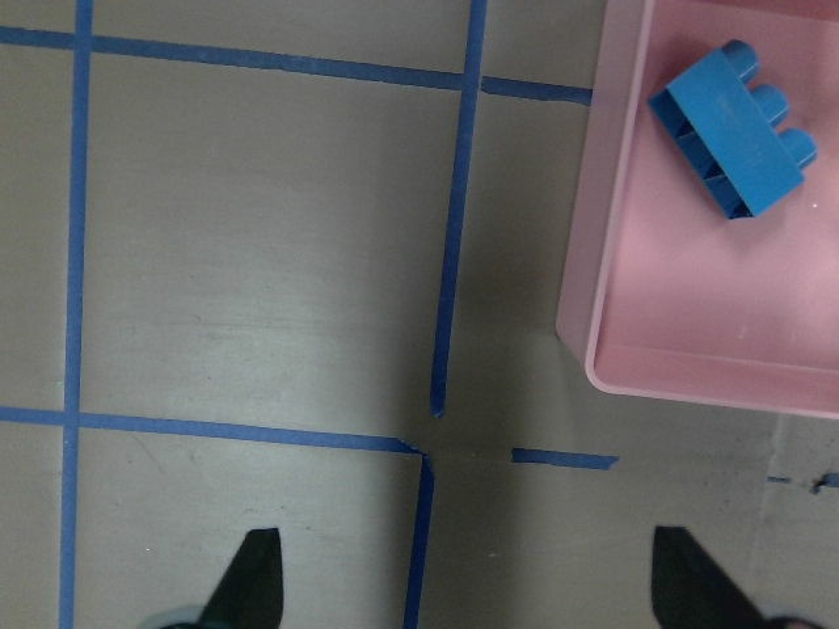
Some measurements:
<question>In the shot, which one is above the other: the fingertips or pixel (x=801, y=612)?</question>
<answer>the fingertips</answer>
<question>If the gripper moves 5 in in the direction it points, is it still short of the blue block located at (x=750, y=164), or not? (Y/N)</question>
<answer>Y</answer>
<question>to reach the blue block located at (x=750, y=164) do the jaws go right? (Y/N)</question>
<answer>Y</answer>
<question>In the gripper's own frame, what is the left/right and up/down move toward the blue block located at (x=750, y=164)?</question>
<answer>7.0 in right; 4.9 in up</answer>
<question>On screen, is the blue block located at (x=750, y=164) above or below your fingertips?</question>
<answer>above</answer>
